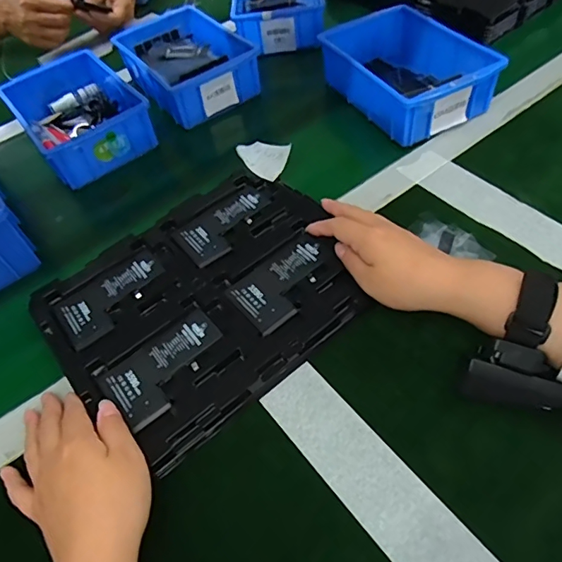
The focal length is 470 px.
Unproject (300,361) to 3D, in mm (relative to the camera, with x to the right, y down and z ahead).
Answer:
(15, 64, 372)

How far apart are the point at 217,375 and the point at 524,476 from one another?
8.91 inches

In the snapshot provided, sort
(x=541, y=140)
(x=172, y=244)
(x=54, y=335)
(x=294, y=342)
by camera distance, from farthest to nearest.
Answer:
(x=541, y=140), (x=172, y=244), (x=54, y=335), (x=294, y=342)

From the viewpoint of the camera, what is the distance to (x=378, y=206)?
0.482 metres

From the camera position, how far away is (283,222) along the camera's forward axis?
461 millimetres

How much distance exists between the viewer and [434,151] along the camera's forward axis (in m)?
0.523

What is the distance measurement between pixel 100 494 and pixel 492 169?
46.3cm

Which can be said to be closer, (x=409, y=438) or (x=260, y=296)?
(x=409, y=438)

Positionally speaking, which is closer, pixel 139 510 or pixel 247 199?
pixel 139 510

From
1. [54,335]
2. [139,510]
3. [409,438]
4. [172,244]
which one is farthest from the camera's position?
[172,244]

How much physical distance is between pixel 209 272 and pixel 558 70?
0.508 m

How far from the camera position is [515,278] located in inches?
13.15

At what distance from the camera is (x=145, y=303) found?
421mm

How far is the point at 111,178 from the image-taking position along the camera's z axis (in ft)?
1.956

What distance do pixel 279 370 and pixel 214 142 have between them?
1.264 feet

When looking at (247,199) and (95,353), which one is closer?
(95,353)

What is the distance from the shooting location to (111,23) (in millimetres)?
762

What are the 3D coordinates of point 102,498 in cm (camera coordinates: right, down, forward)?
(-11.1, 13.4, 28.9)

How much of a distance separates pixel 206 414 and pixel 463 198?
1.071ft

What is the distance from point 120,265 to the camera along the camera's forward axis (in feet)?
1.490

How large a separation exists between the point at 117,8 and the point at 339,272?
0.650 m

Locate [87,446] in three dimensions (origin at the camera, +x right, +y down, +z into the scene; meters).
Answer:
(-0.130, 0.111, 0.314)

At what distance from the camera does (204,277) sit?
42.8 cm
